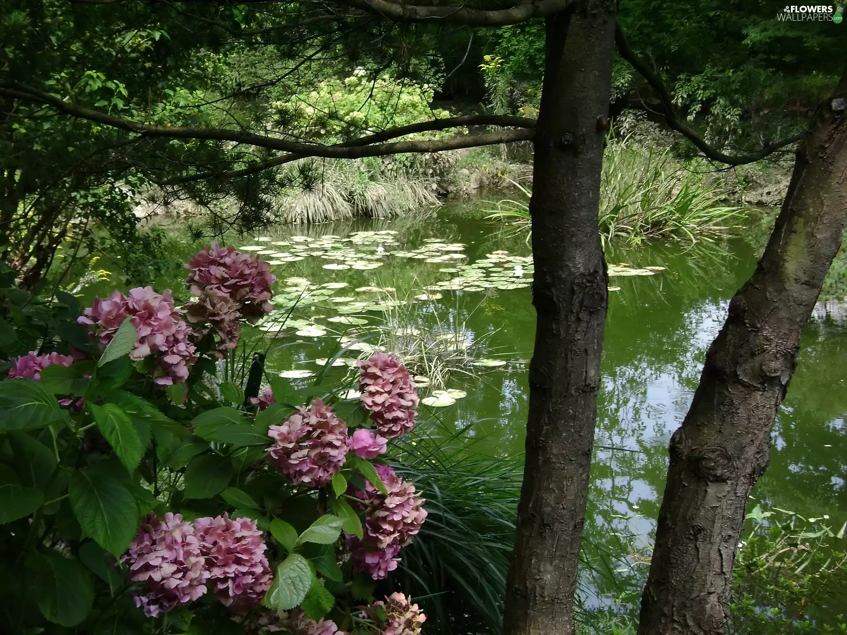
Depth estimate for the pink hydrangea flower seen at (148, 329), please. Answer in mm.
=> 1826 mm
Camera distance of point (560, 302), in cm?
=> 211.8 cm
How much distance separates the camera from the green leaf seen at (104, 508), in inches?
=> 63.2 in
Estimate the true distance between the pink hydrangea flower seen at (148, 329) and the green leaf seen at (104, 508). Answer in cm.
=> 34.7 cm
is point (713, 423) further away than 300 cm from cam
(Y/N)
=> N
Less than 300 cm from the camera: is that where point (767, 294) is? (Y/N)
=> Y
